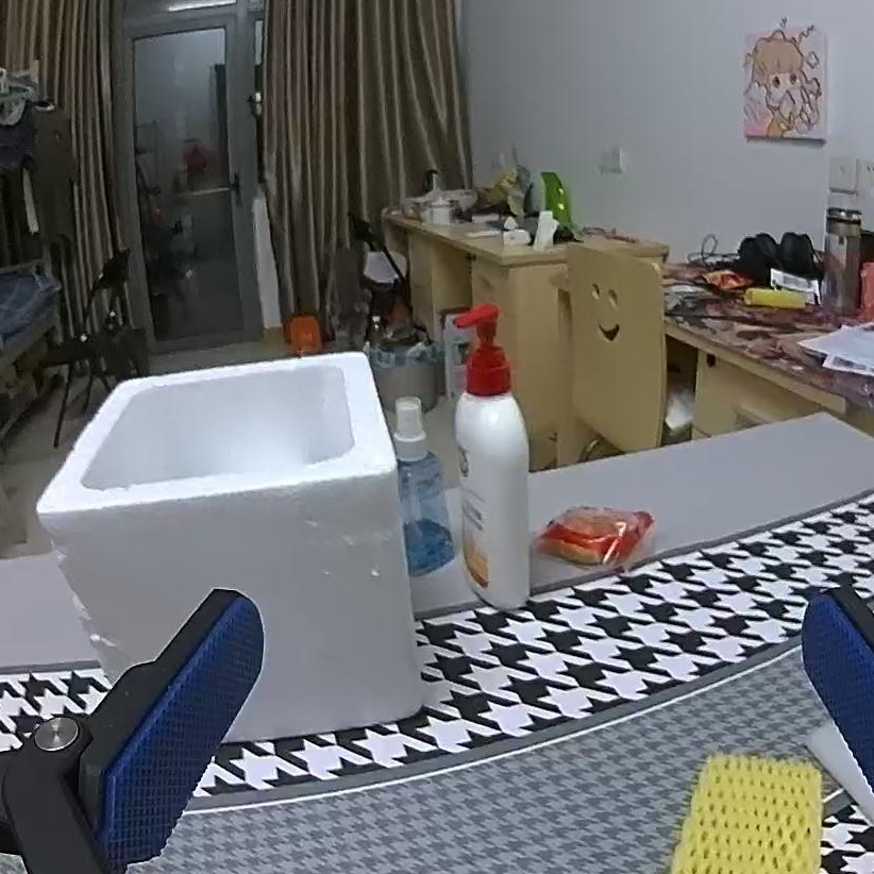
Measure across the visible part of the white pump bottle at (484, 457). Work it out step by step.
Actual span ≈ 4.4 cm
Edges: (459, 459), (529, 454)
Span in pixels = √((529 − 459)² + (459 − 454)²) = 70 px
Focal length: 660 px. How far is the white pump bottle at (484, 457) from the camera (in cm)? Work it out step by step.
Distance = focal length × actual span ÷ span in pixels = 660 × 4.4 ÷ 70 = 41.5 cm
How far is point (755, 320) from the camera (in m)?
1.140
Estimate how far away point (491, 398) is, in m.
0.388
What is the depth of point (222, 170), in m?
3.302
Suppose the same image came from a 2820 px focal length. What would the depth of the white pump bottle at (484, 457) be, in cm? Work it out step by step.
Distance = focal length × actual span ÷ span in pixels = 2820 × 4.4 ÷ 70 = 177.3 cm
